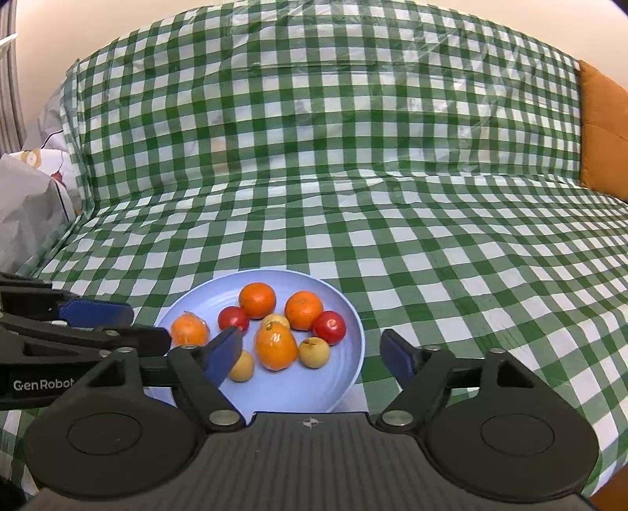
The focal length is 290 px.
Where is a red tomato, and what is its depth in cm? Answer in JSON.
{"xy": [330, 327], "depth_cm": 25.1}
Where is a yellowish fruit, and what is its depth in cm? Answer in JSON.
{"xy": [314, 348], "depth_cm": 23.7}
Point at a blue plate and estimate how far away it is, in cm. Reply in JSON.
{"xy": [293, 389], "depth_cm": 22.7}
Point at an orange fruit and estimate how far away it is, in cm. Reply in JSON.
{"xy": [304, 306], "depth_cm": 27.3}
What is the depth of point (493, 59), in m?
0.493
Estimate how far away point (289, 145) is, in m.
0.578
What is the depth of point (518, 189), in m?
0.530
